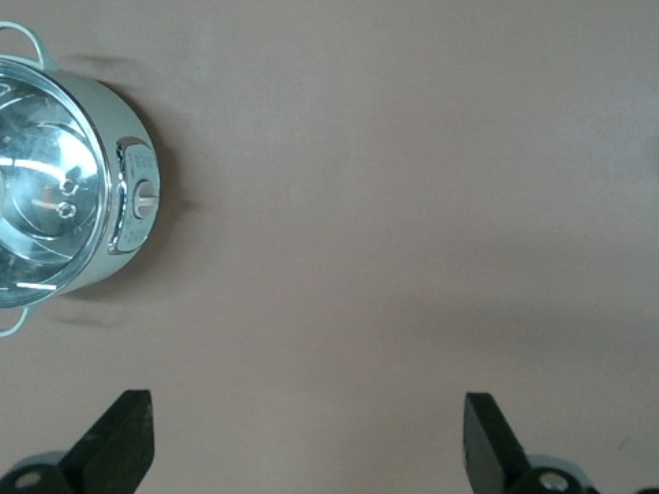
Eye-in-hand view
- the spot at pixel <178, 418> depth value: 26 inches
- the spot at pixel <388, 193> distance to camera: 24 inches
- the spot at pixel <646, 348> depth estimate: 24 inches
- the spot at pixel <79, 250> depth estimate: 20 inches
